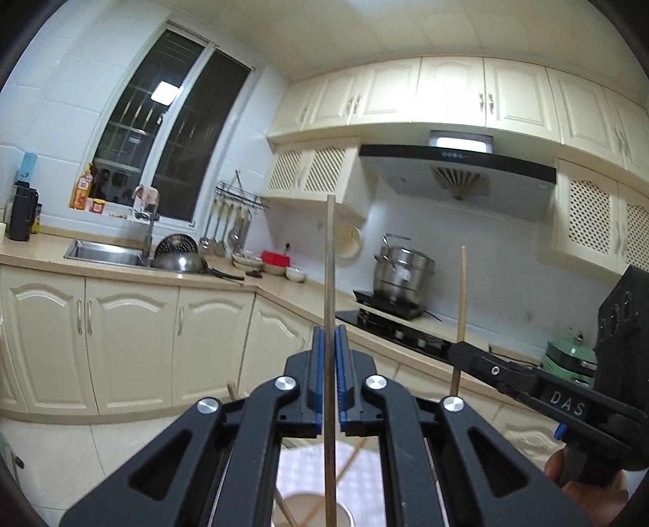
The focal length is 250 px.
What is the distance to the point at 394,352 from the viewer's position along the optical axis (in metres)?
0.822

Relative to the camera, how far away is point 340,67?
1348mm

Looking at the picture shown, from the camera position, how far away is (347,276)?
5.372 feet

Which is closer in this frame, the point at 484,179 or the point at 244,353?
the point at 484,179

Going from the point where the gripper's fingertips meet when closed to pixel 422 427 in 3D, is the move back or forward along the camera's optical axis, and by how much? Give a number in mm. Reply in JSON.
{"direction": "back", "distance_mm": 66}

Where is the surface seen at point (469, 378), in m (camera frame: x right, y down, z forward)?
(0.466, 0.349, 0.668)

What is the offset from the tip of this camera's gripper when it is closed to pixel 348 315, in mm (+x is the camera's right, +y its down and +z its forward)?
(99, 170, 1024)

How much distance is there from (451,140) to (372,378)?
1223 millimetres

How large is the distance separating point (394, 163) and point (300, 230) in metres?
1.010

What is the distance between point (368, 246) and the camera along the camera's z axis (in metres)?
1.570

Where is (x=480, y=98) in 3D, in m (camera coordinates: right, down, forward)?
(0.720, -0.812, 0.797)

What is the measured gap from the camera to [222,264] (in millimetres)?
1454

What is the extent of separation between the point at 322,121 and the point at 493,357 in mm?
1566

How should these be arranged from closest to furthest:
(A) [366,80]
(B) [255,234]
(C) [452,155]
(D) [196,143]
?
(C) [452,155], (A) [366,80], (D) [196,143], (B) [255,234]

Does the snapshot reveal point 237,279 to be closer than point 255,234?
Yes

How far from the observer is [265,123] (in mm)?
1612

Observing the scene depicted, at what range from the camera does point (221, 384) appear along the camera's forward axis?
1218 mm

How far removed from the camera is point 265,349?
1198 mm

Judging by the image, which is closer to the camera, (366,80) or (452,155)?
(452,155)

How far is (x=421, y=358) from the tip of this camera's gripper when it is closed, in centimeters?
79.0

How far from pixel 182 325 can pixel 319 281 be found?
1.005 metres

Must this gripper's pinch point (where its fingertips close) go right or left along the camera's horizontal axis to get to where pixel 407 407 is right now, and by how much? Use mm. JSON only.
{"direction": "right", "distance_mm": 25}

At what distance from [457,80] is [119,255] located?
6.237 feet

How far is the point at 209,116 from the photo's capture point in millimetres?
1337

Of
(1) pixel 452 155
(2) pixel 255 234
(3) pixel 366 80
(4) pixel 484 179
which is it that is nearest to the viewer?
(1) pixel 452 155

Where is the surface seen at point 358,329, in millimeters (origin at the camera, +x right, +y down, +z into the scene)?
(124, 231, 967)

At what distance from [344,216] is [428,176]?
2.176 ft
